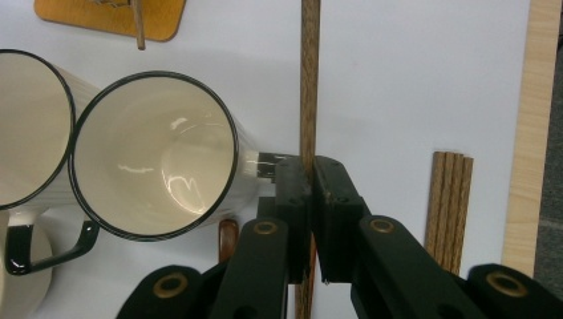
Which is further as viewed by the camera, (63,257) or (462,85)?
(462,85)

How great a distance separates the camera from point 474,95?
232 millimetres

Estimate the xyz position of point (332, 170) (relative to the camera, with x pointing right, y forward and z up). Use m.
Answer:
(0.016, 0.092, -0.004)

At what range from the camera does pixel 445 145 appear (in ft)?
0.75

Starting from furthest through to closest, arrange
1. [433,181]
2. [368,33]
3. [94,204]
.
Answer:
[368,33], [433,181], [94,204]

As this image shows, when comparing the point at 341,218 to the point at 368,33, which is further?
the point at 368,33

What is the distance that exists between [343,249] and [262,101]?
0.18 meters

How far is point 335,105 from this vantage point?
239 mm

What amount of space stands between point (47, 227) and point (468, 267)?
13.57 inches

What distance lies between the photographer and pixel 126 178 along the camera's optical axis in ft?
0.61

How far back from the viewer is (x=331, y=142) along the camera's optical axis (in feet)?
0.77

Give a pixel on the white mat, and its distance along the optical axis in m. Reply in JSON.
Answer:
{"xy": [399, 80], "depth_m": 0.237}

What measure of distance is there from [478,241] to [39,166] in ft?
1.11

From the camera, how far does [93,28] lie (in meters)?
0.26

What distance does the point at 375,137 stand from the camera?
23.4cm

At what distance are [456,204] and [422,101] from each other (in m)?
0.08

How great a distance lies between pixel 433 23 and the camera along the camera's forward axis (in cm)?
24.0

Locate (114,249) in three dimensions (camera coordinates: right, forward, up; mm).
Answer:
(-138, 238, -74)
